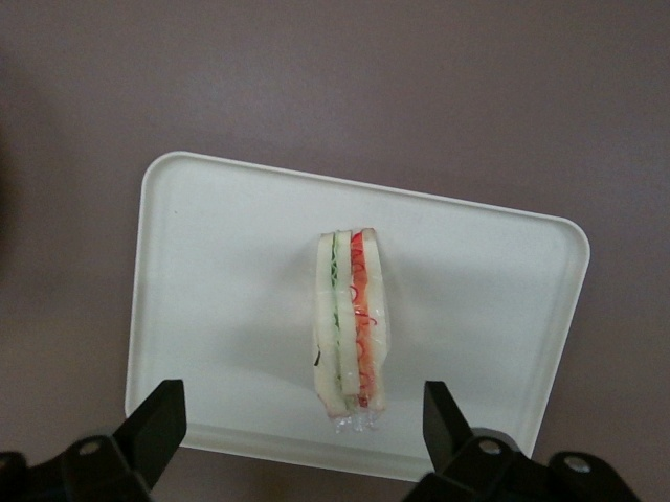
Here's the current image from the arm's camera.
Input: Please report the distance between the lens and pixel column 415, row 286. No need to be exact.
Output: Roughly 35 centimetres from the viewpoint.
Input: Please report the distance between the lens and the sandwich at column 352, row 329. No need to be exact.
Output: Roughly 30 centimetres from the viewpoint.
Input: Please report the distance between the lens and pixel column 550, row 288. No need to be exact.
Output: Roughly 35 centimetres from the viewpoint.
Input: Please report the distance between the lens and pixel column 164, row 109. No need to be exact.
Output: Roughly 33 centimetres from the viewpoint.
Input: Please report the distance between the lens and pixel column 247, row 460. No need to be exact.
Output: Roughly 39 centimetres from the viewpoint.
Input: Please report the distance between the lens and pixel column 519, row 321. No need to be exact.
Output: Roughly 36 centimetres from the viewpoint.
